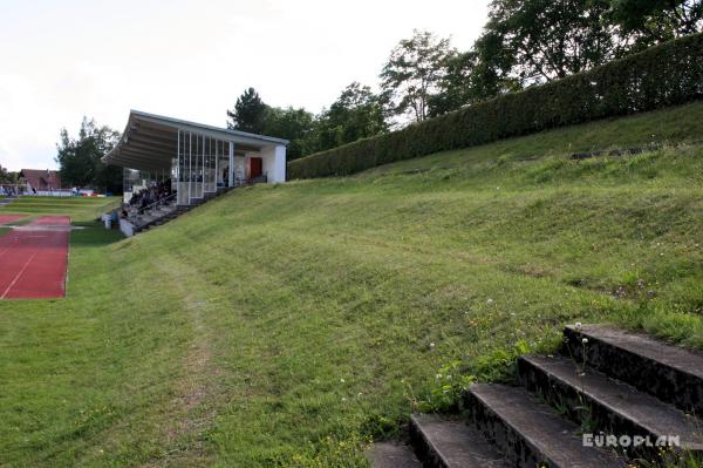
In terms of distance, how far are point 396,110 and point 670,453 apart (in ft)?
184

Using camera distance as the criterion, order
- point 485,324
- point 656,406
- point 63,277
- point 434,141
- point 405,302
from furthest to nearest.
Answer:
point 434,141
point 63,277
point 405,302
point 485,324
point 656,406

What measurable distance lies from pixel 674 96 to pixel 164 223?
2295 centimetres

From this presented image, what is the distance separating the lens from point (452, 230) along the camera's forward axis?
9258 mm

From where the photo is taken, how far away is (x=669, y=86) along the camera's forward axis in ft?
46.9

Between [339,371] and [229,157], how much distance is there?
29791 mm

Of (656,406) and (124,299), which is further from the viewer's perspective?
(124,299)

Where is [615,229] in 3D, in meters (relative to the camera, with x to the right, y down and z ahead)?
(3.24, -0.06, 6.75)

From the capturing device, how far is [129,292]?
39.6 ft

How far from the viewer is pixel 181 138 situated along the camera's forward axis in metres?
33.0

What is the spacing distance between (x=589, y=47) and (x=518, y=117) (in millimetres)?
18386

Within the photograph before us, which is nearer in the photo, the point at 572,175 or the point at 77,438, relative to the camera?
the point at 77,438

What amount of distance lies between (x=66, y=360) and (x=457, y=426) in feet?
19.9

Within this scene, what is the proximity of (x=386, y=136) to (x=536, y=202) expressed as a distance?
800 inches

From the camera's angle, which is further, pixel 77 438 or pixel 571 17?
pixel 571 17

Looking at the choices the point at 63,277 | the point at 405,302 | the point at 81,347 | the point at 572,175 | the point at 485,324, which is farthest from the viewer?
the point at 63,277

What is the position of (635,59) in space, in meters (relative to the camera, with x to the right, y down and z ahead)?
(7.97, -4.90, 15.41)

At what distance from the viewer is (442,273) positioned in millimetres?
6918

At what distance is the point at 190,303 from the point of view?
984cm

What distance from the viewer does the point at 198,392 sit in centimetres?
575

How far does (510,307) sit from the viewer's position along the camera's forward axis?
206 inches

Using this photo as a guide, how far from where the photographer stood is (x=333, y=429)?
430 cm

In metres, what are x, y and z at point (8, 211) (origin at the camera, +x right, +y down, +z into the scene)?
(-34.68, -2.25, 55.59)
